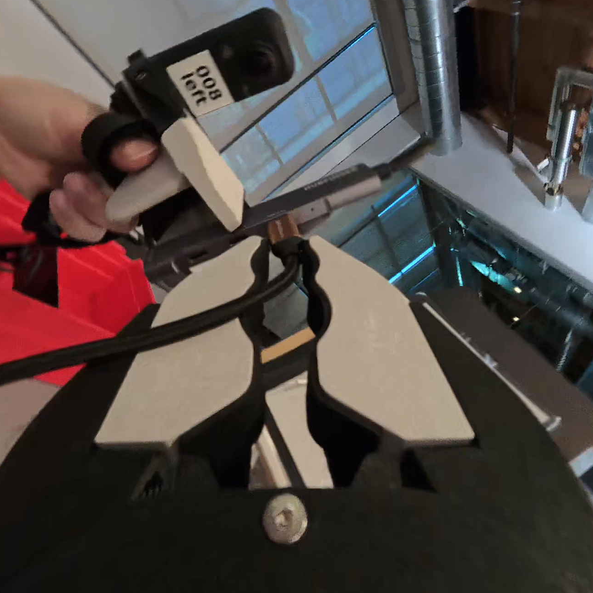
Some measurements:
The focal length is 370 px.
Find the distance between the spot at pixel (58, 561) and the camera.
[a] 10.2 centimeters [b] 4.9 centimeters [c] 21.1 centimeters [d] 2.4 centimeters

b

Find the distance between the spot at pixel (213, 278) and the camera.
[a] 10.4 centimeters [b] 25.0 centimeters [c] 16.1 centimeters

a

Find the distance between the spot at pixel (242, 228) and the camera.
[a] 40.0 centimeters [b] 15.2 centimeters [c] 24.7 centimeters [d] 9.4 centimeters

b

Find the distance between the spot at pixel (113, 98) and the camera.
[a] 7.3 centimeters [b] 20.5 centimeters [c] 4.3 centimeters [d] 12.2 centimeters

b

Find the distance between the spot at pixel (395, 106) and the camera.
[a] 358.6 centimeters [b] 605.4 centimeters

a

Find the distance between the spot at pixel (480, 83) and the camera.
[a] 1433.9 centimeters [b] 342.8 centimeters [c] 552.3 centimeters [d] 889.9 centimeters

b

